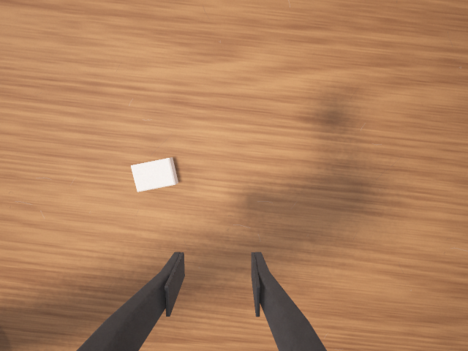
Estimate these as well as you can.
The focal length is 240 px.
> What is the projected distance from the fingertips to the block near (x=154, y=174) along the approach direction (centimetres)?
About 11.1 centimetres.
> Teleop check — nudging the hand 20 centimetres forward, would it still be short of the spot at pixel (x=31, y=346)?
no
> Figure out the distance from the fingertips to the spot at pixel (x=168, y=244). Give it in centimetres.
Close to 14.6 centimetres.
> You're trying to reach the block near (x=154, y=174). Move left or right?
Going by the photo, left.
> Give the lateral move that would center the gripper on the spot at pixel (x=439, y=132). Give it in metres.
Probably 0.217 metres right.
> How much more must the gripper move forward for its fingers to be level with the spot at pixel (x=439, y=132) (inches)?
That'd be 4.9 inches.
